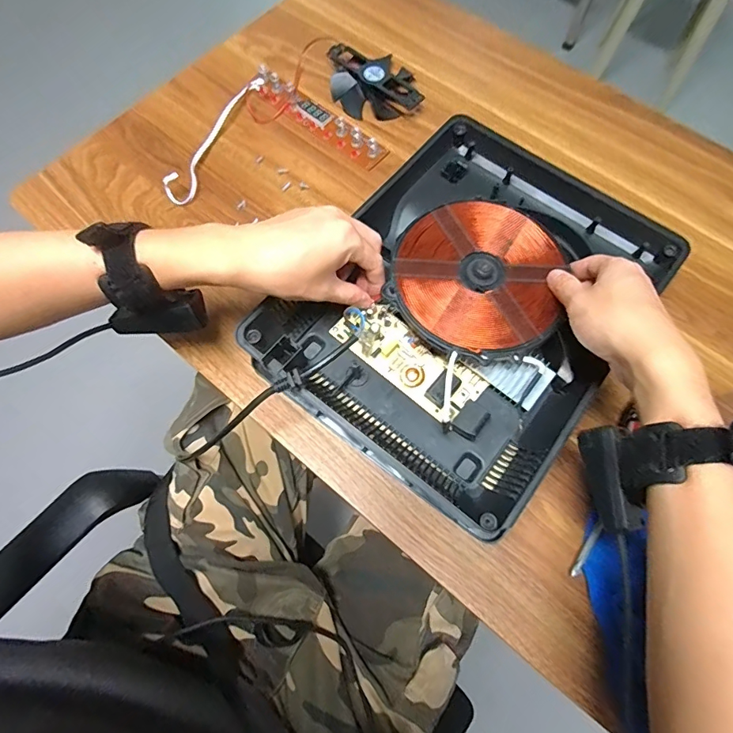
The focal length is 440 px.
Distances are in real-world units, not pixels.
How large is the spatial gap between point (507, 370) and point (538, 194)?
209 millimetres

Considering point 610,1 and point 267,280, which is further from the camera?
point 610,1

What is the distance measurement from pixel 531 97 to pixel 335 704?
718 mm

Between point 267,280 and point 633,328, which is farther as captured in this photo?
point 267,280

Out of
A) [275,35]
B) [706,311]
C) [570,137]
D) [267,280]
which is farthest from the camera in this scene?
[275,35]

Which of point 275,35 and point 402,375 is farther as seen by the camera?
point 275,35

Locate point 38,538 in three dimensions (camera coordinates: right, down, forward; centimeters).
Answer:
(-33.6, 17.7, 45.7)

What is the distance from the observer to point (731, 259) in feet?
1.565

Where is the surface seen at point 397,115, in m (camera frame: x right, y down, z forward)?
(0.038, -0.306, 0.546)

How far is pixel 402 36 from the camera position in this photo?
23.75 inches

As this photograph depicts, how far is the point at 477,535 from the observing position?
0.368m

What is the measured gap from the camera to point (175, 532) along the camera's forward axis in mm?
461

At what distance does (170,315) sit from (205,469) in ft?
0.597

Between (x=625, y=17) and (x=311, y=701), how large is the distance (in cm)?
192.8

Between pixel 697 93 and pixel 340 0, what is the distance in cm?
209.6

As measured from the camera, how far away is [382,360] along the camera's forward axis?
406mm

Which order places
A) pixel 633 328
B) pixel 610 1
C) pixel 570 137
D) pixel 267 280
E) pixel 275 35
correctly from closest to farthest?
pixel 633 328, pixel 267 280, pixel 570 137, pixel 275 35, pixel 610 1

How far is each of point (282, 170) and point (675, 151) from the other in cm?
46.9

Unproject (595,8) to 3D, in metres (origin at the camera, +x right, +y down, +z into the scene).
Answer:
(0.827, -1.294, 1.609)

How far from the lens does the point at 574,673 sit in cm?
33.6

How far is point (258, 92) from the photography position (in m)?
0.554

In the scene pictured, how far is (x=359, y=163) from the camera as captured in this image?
521 mm

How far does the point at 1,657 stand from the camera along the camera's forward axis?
26.3 centimetres
